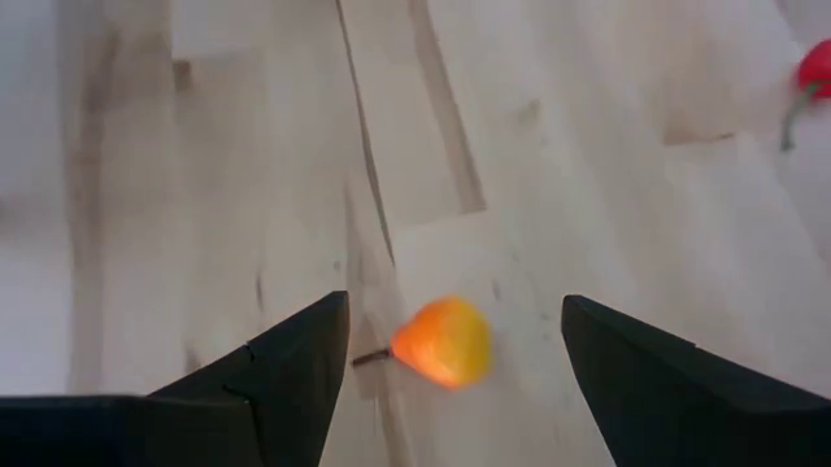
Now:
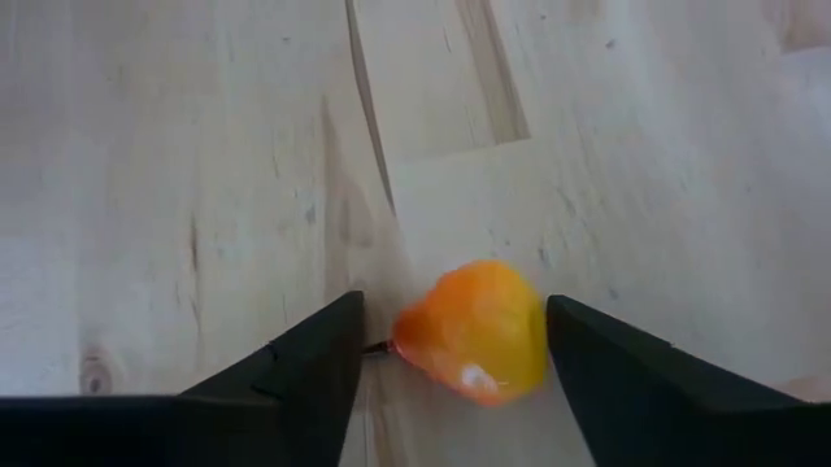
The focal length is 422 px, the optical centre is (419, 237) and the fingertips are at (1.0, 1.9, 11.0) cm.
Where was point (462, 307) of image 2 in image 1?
[432, 325]
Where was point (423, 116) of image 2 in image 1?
[414, 193]
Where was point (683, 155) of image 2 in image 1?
[594, 224]
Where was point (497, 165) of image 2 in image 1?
[465, 229]
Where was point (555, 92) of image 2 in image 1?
[505, 176]
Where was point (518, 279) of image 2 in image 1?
[473, 309]
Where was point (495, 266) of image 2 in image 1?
[455, 299]
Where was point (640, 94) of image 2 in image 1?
[565, 178]
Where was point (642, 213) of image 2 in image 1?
[565, 265]
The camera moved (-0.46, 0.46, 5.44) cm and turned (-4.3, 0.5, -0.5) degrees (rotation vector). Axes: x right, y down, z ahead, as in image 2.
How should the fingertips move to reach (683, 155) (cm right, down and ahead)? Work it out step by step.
Same point in image 1: (594, 224)
Lens distortion: small
Without the rotation = (594, 224) rotated by (4.3, -0.5, 0.5) degrees = (591, 194)
Disparity in x = 591 − 683 = -92 px
Pixels from centre = 591 − 419 = 172 px
Depth = (focal length × move right − pixels from centre × move ahead) ÷ disparity = (422 × (-0.46) − 172 × 5.44) ÷ (-92) = (-194.12 − 935.68) ÷ (-92) = -1129.8 ÷ (-92) = 12.3 cm
Right of the camera = (x − centre x) × depth ÷ focal length = (683 − 419) × 12.3 ÷ 422 = 7.7 cm
Down from the camera = (y − centre y) × depth ÷ focal length = (155 − 237) × 12.3 ÷ 422 = -2.4 cm
Offset = (right, down, depth) − fingertips = (7.7, -2.4, 12.3) − (1.0, 1.9, 11.0) = (6.7, -4.3, 1.3) cm
Would closing now pinch that exact spot? no
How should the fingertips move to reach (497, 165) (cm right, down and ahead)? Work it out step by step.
Same point in image 1: (465, 229)
Lens distortion: small
Without the rotation = (465, 229) rotated by (4.3, -0.5, 0.5) degrees = (462, 198)
Disparity in x = 462 − 497 = -35 px
Pixels from centre = 462 − 419 = 43 px
Depth = (focal length × move right − pixels from centre × move ahead) ÷ disparity = (422 × (-0.46) − 43 × 5.44) ÷ (-35) = (-194.12 − 233.92) ÷ (-35) = -428.04 ÷ (-35) = 12.2 cm
Right of the camera = (x − centre x) × depth ÷ focal length = (497 − 419) × 12.2 ÷ 422 = 2.3 cm
Down from the camera = (y − centre y) × depth ÷ focal length = (165 − 237) × 12.2 ÷ 422 = -2.1 cm
Offset = (right, down, depth) − fingertips = (2.3, -2.1, 12.2) − (1.0, 1.9, 11.0) = (1.3, -4.0, 1.2) cm
Would closing now pinch that exact spot? no
